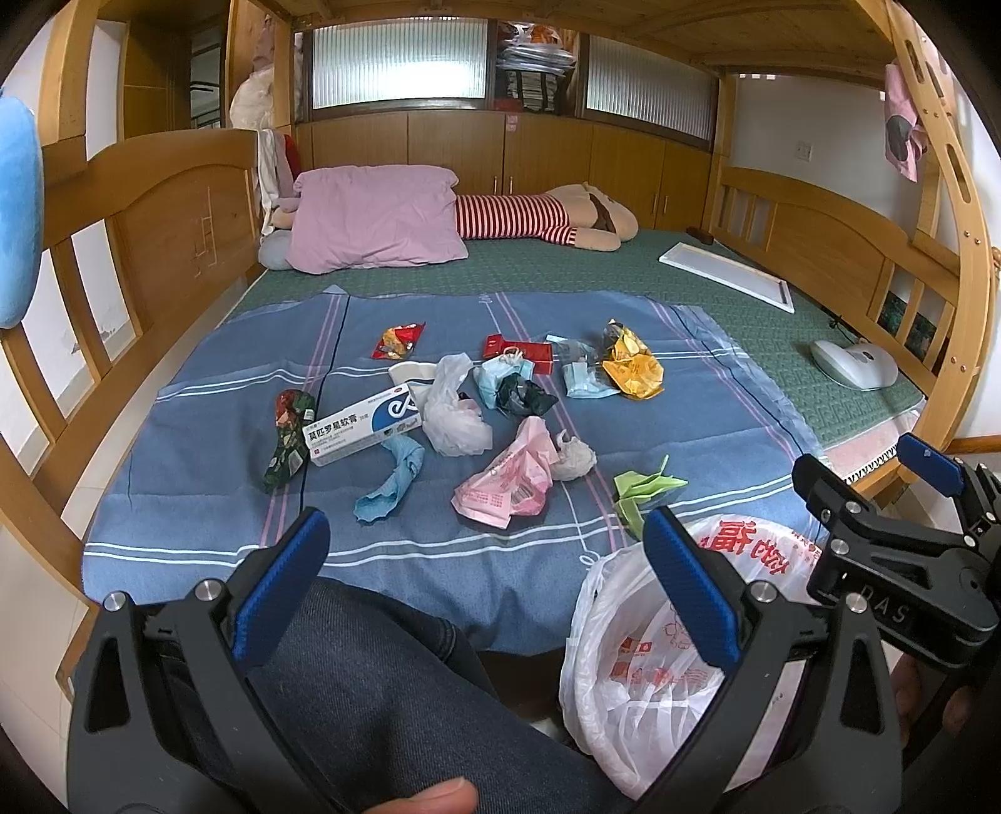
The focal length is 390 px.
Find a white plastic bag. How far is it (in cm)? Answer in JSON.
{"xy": [457, 431], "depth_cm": 41.0}
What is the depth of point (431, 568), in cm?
32.4
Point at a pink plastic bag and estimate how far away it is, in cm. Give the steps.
Location: (516, 481)
Edge pixels: (494, 459), (542, 507)
Span in pixels = sqrt((542 - 494)^2 + (507 - 459)^2) = 68 px
True span: about 6.5 cm
Depth = focal length * true span / span in pixels = 390 * 6.5 / 68 = 37.3 cm
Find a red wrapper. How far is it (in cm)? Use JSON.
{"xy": [398, 340], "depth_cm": 59.0}
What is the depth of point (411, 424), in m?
0.435
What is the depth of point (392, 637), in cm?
19.1
